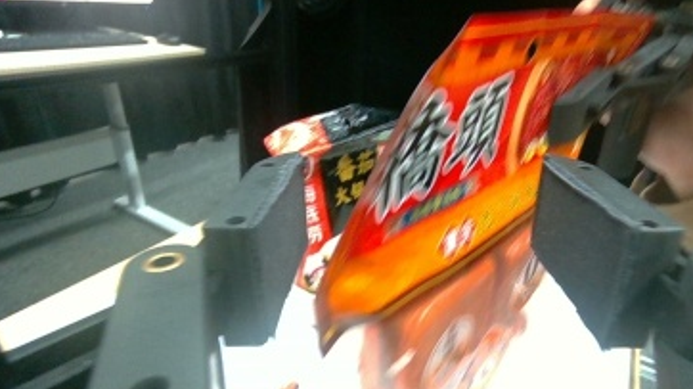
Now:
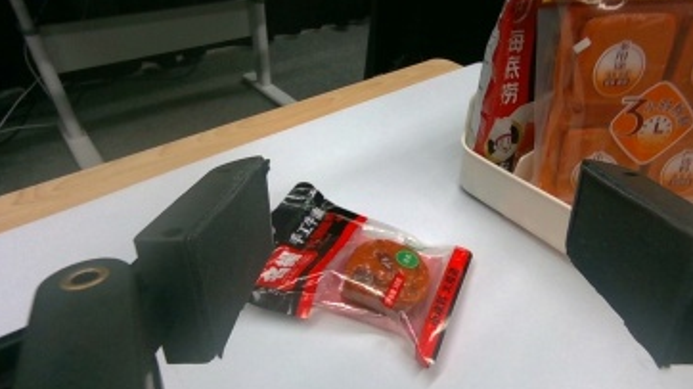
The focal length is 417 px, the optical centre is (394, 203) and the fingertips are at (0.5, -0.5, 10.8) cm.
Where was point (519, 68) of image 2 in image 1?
[317, 213]
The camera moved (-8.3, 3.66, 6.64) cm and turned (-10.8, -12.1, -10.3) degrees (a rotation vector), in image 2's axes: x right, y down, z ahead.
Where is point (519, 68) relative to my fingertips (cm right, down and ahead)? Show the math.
Same point in image 1: (317, 213)
Lens distortion: small
Corrected for the turn = (317, 213) rotated by (10.8, 12.1, 10.3) degrees = (412, 128)
Parallax in x = 412 - 519 = -107 px
Pixels from centre = 412 - 394 = 18 px
Depth = (focal length * move right - pixels from centre * move ahead) / parallax = (417 * (-8.3) - 18 * 6.64) / (-107) = (-3461.1 - 119.52) / (-107) = -3580.62 / (-107) = 33.5 cm
Right of the camera ≈ 10.1 cm
Down from the camera ≈ -11.0 cm
Offset = (right, down, depth) - fingertips = (10.1, -11.0, 33.5) - (0.5, -0.5, 10.8) = (9.6, -10.5, 22.7) cm
If I closed now, would that point be between the fingertips? no
